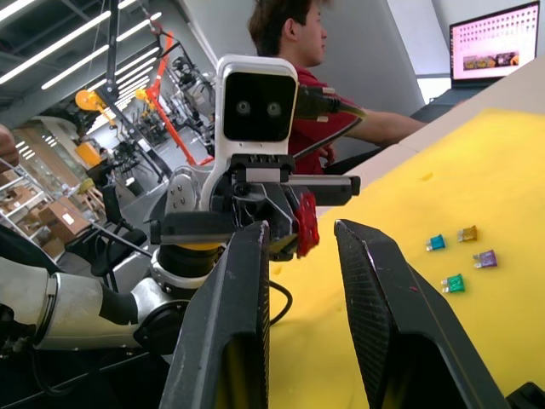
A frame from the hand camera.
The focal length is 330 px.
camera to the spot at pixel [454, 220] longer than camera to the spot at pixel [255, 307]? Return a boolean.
true
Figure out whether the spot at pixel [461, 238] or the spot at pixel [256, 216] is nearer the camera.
The spot at pixel [256, 216] is nearer the lens.
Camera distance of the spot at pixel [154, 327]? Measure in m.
Around 0.32 metres.
